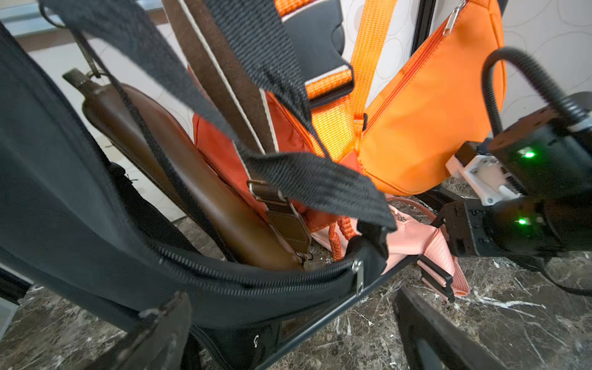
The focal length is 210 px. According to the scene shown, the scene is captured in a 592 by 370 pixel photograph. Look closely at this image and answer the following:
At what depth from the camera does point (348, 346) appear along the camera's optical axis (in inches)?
11.98

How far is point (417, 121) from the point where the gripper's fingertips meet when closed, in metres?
0.322

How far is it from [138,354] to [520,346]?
44.2 cm

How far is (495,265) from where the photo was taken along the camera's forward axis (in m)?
0.357

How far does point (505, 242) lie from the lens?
8.82 inches

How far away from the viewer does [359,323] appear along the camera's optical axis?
324 millimetres

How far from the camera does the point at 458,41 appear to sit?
0.866ft

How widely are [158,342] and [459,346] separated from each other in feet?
0.322

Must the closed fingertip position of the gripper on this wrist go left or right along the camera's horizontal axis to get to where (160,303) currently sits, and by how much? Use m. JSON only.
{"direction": "left", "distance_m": 0.101}

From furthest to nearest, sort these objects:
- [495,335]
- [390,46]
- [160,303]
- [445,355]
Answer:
1. [390,46]
2. [495,335]
3. [160,303]
4. [445,355]

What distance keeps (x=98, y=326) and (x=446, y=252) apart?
0.597 meters

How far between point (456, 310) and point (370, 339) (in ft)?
0.462

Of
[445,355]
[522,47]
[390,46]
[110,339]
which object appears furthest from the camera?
[390,46]

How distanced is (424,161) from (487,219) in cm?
11.8

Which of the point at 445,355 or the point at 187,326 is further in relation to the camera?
the point at 187,326

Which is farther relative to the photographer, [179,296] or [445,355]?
[179,296]

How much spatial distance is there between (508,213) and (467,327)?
0.190 metres

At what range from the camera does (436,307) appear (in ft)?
1.062

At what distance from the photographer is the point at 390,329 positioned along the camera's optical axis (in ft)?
1.023

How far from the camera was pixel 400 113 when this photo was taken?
1.031ft

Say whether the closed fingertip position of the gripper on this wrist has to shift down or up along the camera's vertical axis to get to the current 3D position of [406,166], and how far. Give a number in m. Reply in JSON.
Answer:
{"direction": "up", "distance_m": 0.077}

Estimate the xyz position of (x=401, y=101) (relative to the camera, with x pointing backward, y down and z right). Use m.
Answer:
(-0.308, -0.116, 0.162)

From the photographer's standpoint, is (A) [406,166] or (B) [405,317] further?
(A) [406,166]

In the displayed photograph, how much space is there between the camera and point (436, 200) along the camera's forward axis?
0.448 m

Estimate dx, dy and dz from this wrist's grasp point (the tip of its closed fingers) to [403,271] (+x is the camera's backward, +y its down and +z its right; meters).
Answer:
(-0.276, 0.095, 0.198)

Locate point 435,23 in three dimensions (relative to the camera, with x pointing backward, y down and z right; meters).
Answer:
(-0.601, -0.438, 0.413)

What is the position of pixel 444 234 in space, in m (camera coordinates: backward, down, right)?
(-0.297, 0.067, 0.216)
